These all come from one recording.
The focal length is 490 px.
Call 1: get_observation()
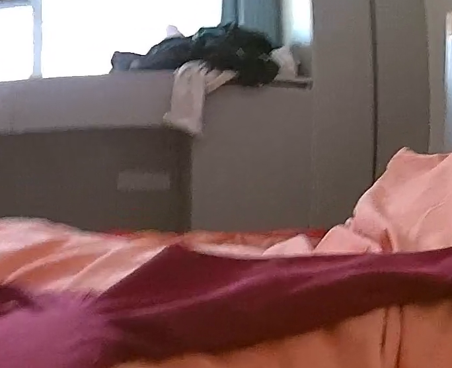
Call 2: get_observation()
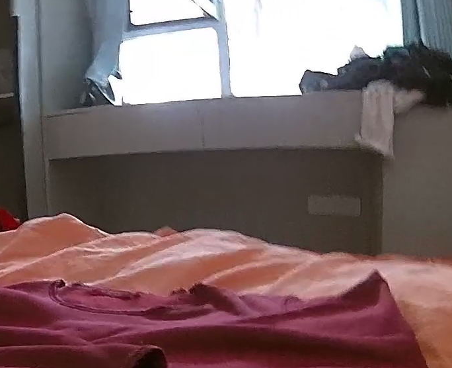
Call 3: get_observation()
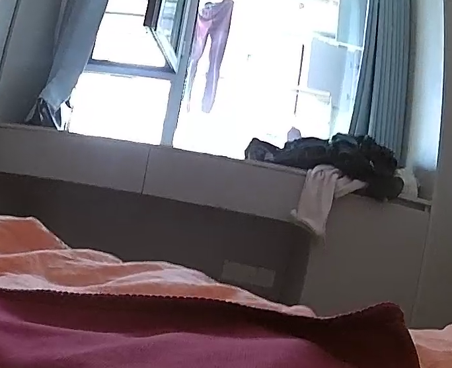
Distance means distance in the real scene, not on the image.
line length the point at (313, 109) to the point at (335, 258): 4.0 feet.
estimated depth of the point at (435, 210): 6.1 feet.
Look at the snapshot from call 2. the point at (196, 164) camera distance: 7.8 feet.
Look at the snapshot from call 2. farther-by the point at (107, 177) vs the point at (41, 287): 6.4 feet.
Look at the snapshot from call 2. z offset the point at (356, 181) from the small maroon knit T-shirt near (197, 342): 6.5 feet.
